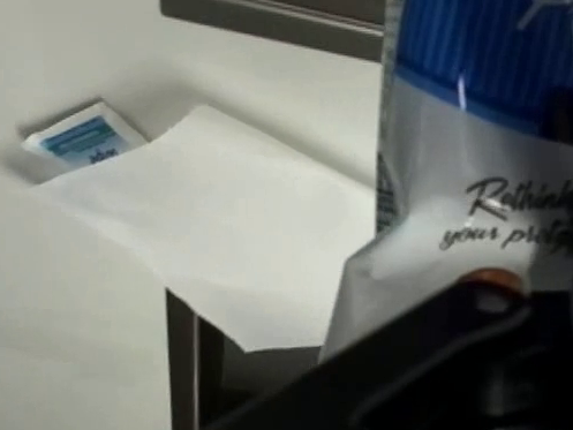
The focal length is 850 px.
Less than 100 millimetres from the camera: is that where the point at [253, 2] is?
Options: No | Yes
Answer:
No
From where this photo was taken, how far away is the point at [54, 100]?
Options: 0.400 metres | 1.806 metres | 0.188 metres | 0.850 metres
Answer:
0.400 metres
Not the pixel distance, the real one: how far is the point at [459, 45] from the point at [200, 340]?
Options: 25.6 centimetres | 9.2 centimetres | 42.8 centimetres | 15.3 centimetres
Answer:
42.8 centimetres
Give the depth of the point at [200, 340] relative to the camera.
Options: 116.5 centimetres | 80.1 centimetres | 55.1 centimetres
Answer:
55.1 centimetres
